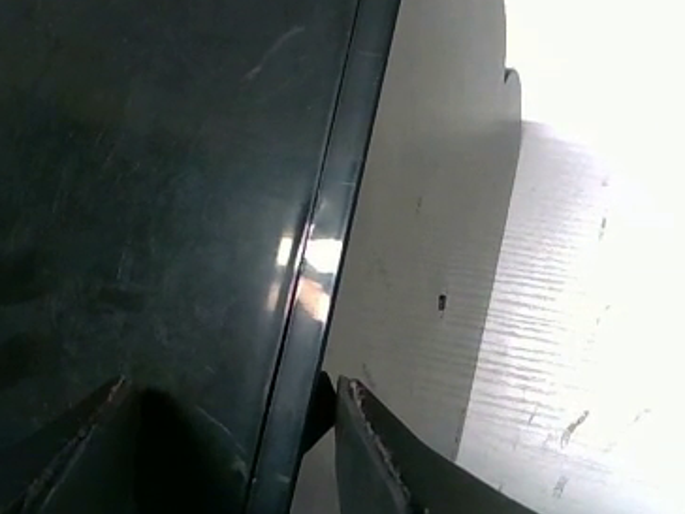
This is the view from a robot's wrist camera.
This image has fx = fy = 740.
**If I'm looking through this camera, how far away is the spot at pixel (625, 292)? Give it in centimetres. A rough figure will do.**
around 30 cm

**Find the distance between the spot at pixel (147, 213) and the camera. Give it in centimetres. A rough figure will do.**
around 16 cm

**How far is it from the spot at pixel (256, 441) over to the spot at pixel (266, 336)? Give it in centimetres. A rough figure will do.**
around 2 cm

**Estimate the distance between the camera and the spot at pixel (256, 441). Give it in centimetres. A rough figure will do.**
around 14 cm

